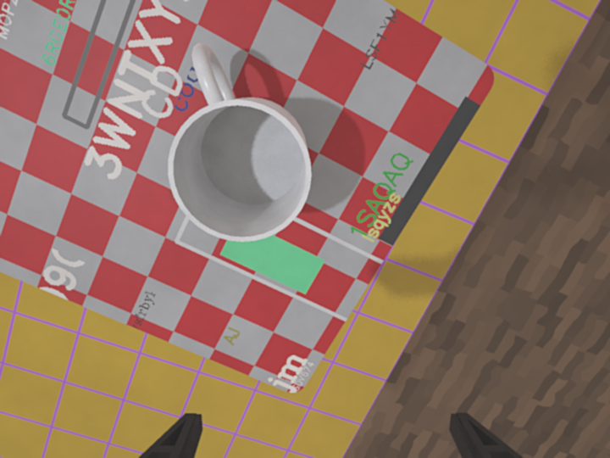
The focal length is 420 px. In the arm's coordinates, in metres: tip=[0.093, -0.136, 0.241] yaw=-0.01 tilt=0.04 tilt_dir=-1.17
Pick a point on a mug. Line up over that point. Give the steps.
Mug: pixel (238, 160)
Going straight down, the gripper lands at: (309, 249)
Error right in the picture ≈ -0.056 m
Error up in the picture ≈ 0.074 m
Picture right, in the arm's axes = (cos(yaw), sin(yaw)) = (cos(-0.01), sin(-0.01)) = (1.000, -0.010)
Picture up, in the arm's axes = (-sin(yaw), cos(yaw)) = (0.010, 1.000)
Move = error right × picture right + error up × picture up = -0.056 × (1.000, -0.010) + 0.074 × (0.010, 1.000) = (-0.055, 0.075) m
Target = tip + move = (0.093, -0.136) + (-0.055, 0.075) = (0.038, -0.061) m
Length of the move = √((-0.055)² + 0.075²) = 0.093 m
Lined up before the move (within 0.02 m)? 0.093 ≥ 0.02, so no
